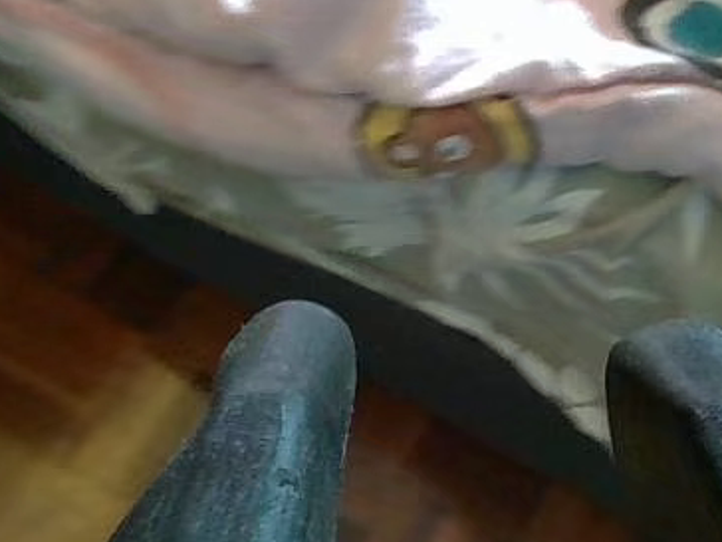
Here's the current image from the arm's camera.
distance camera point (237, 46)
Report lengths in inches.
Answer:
Maybe 12.6 inches.
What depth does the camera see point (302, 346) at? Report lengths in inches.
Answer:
Roughly 3.5 inches.
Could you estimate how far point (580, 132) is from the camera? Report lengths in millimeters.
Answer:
311 millimeters or so.
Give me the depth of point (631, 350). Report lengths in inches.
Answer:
Somewhere near 3.6 inches.
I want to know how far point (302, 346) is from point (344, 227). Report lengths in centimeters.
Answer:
It comes to 34.8 centimeters.
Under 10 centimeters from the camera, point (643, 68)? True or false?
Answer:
False.
